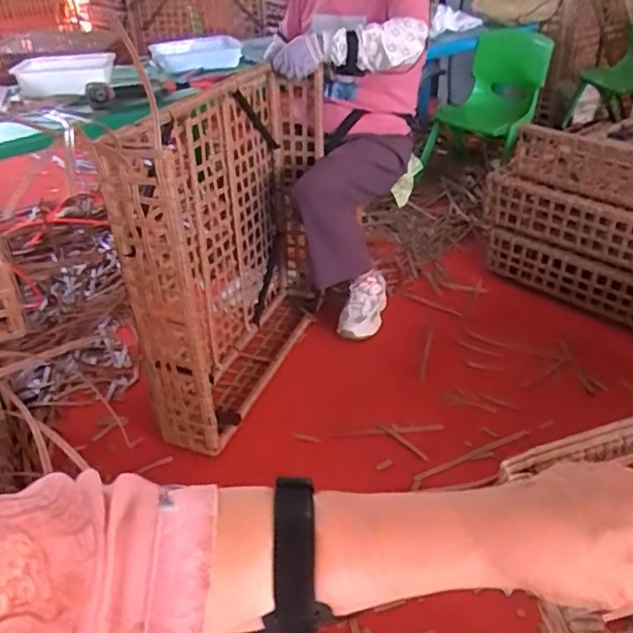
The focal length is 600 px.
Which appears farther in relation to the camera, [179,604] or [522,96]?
[522,96]

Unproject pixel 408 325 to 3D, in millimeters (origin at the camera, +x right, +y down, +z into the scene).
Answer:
(240, 24, 1564)

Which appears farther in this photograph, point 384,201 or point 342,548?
point 384,201

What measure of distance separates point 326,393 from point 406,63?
31.67 inches

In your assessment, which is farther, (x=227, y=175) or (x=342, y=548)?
(x=227, y=175)

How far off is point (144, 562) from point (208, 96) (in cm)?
108.5

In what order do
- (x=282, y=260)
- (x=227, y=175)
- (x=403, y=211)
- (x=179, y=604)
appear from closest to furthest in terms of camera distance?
(x=179, y=604) → (x=227, y=175) → (x=282, y=260) → (x=403, y=211)

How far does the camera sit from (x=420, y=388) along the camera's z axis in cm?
147.3

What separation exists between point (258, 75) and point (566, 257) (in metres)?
0.936

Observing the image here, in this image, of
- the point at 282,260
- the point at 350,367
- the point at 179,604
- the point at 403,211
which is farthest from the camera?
the point at 403,211

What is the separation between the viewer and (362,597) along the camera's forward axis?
0.991 feet

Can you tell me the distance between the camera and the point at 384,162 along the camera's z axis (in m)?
1.536

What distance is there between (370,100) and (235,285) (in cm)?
57.9

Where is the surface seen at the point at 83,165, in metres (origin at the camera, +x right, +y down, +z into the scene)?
(-0.903, -0.584, 2.309)

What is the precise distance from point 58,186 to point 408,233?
48.30 inches

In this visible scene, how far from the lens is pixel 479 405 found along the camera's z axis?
56.61 inches

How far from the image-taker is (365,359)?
4.970 feet

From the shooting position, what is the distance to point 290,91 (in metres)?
1.475

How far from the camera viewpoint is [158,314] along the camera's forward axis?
3.466 ft

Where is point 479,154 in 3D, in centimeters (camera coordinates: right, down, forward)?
(71.9, -71.2, 262.2)

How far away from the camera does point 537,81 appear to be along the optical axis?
7.425 ft

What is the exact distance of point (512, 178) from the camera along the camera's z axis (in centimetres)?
165.0

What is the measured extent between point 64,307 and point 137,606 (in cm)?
143.3
